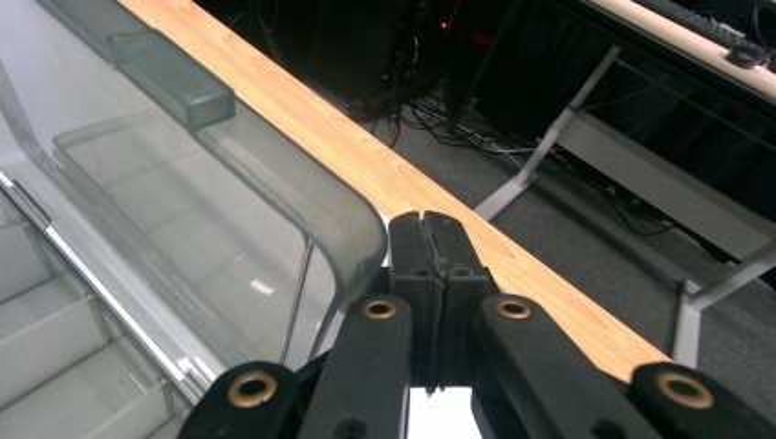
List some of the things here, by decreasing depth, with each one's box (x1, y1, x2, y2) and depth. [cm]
- black cable: [551, 155, 675, 236], 180.2 cm
- desk with metal legs: [476, 0, 776, 366], 128.1 cm
- black keyboard: [633, 0, 767, 53], 101.8 cm
- black computer mouse: [727, 46, 767, 70], 83.5 cm

